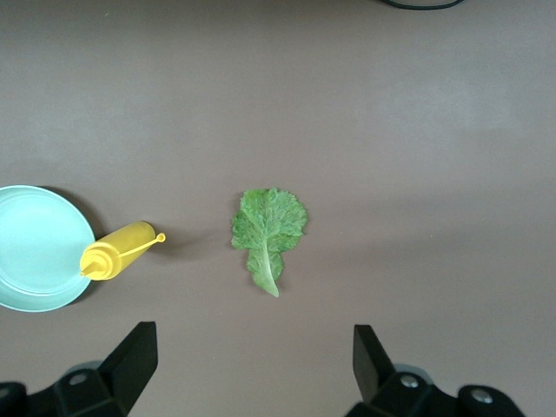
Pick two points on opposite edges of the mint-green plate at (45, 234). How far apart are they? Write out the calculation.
True span ≈ 18.8 cm
Opposite edges: (47, 190), (47, 310)
Apparent span = 310 - 190 = 120 px
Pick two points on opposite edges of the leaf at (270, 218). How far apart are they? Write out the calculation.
True span ≈ 14.0 cm
Opposite edges: (250, 270), (282, 190)
Apparent span = √((282 - 250)² + (270 - 190)²) = 86 px
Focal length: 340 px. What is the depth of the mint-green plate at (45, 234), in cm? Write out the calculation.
Depth = focal length · true span / apparent span = 340 · 18.8 / 120 = 53.3 cm
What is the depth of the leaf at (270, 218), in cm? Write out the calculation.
Depth = focal length · true span / apparent span = 340 · 14.0 / 86 = 55.3 cm
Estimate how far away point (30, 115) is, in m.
0.50
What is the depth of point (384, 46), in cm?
51.5
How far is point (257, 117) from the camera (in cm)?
51.9
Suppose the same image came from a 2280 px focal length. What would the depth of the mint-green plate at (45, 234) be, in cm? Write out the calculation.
Depth = focal length · true span / apparent span = 2280 · 18.8 / 120 = 357.2 cm
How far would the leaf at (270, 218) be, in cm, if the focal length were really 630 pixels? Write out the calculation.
Depth = focal length · true span / apparent span = 630 · 14.0 / 86 = 102.6 cm
